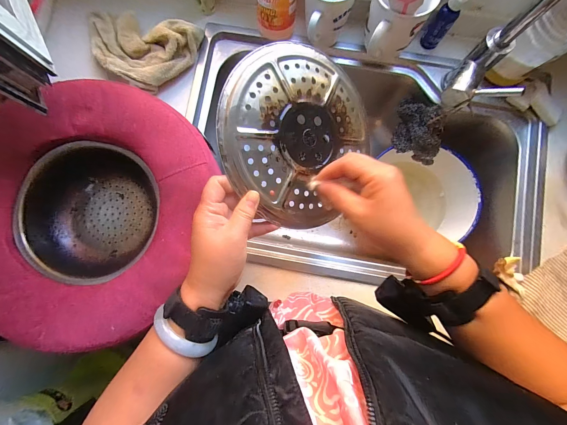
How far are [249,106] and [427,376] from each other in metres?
0.269

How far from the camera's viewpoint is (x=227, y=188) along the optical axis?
0.274m

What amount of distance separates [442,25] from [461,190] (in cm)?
33.6

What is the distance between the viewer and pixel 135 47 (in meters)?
0.498

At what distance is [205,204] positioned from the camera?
0.262m

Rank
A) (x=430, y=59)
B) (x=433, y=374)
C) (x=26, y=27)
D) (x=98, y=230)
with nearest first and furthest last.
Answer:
(x=433, y=374)
(x=26, y=27)
(x=98, y=230)
(x=430, y=59)

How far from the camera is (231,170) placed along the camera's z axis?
0.890 feet

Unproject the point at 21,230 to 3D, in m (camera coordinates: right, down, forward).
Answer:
(-0.393, 0.027, 0.397)

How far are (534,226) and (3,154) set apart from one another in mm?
855

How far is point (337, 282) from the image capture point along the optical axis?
473 mm

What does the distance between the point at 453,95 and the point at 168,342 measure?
0.542m

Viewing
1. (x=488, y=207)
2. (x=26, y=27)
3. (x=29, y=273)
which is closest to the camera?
(x=26, y=27)

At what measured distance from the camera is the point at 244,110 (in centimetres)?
26.9

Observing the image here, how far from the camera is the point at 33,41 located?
0.318 m

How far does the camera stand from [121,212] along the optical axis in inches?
18.62

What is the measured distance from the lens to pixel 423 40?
1.702ft

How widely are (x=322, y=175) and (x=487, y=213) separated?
49.5cm

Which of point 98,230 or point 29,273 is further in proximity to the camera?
point 98,230

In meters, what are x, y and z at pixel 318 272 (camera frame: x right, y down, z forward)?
(0.064, 0.109, 0.484)

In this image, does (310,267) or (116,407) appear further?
(310,267)

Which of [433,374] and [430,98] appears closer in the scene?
[433,374]

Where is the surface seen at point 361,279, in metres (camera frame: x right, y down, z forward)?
(0.138, 0.119, 0.473)

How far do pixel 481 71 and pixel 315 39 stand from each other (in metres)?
0.290
